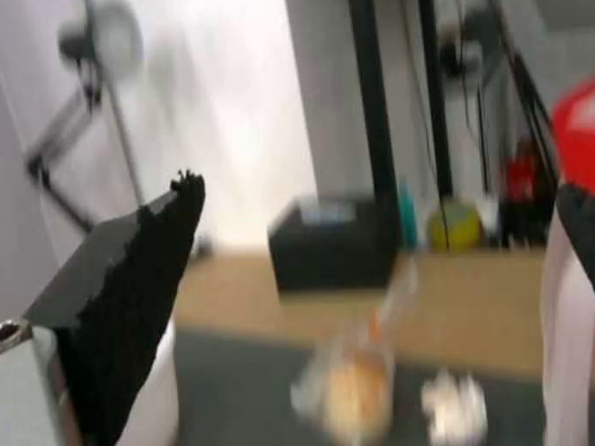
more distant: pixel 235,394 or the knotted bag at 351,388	pixel 235,394
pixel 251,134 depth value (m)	0.928
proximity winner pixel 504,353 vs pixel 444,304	pixel 504,353
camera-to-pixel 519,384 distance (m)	0.450
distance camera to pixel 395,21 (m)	1.282
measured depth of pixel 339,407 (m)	0.439
